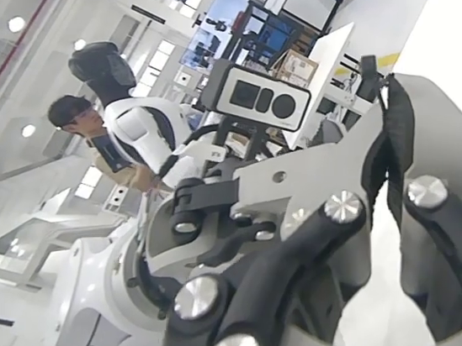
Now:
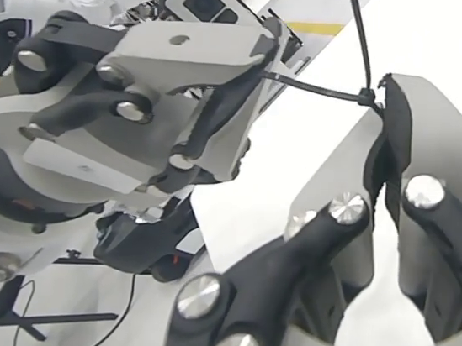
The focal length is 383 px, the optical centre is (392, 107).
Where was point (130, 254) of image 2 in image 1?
hidden
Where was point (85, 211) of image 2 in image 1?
hidden
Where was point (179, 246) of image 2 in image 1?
hidden
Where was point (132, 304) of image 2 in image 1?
out of view
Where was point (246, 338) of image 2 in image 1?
on the gripper
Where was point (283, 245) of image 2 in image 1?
on the gripper
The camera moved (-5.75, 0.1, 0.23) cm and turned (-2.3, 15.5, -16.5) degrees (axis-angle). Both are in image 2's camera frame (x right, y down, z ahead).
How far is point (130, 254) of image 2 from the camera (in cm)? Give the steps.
In image 1: hidden, so can't triangulate
Estimated depth ~ 153.3 cm
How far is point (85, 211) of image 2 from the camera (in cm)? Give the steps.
In image 1: hidden, so can't triangulate
Estimated depth ~ 19.1 cm
